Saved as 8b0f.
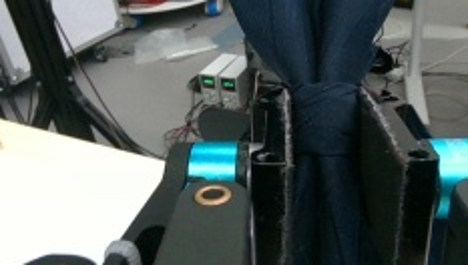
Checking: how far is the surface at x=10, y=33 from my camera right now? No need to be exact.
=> 1.9 meters.
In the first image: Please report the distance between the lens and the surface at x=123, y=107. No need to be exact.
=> 2.0 meters.
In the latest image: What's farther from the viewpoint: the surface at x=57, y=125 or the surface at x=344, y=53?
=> The surface at x=57, y=125.
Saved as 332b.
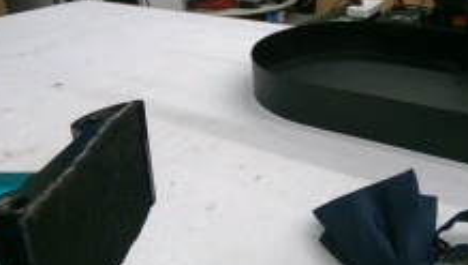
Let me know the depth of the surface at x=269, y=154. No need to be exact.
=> 0.3 meters.
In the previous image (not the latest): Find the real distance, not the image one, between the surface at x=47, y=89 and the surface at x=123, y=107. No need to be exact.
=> 0.6 meters.
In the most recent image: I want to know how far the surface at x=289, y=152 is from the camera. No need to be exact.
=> 0.3 meters.
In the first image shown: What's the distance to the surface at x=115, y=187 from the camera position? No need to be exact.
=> 0.5 meters.
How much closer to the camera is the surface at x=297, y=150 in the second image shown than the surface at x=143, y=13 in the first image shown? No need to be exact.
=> 2.4 meters.
